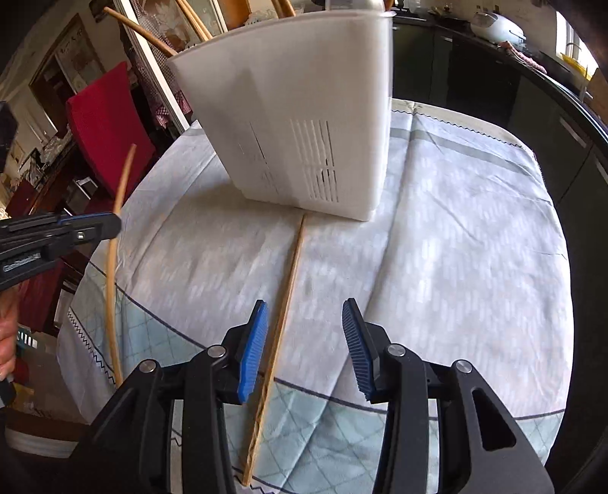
Prompt: How far does the camera sit from the point at (333,98)? Reply in plain English.
Response: The point at (333,98) sits about 10.0 centimetres away.

Prompt: What depth does the camera see the point at (387,293) at? Reply in plain English.
Response: I'd estimate 15.8 centimetres.

Prompt: depth from camera for the point at (258,389)
Reply in plain English.
Response: Depth: 14.1 centimetres.

Prompt: How far away from the viewer does the point at (341,366) sit? Reply in plain English.
Response: 14.0 centimetres.

Prompt: How far is the point at (317,88) from me, looking through this camera? Reply in plain English.
Response: It's roughly 9.7 centimetres from the lens.

Prompt: Looking at this photo, what's the depth of the point at (170,271)? Reply in plain English.
Response: Roughly 20.6 centimetres from the viewpoint.

